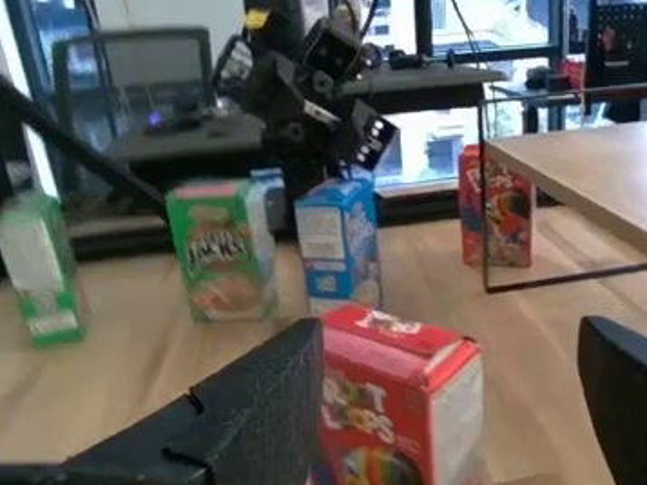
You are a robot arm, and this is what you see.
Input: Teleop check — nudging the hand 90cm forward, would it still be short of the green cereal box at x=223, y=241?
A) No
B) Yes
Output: A
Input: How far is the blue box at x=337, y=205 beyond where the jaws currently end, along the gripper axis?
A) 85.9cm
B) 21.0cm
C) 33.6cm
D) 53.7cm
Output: C
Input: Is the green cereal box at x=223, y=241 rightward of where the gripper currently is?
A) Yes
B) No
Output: B
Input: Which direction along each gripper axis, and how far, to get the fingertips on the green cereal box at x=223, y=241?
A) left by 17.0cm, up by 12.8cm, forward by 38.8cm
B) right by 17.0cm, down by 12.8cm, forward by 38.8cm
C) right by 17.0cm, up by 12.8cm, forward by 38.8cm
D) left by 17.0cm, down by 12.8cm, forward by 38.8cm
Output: D
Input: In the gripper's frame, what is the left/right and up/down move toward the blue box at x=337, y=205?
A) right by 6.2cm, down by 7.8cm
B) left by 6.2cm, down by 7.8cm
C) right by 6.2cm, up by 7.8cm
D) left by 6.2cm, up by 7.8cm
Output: B
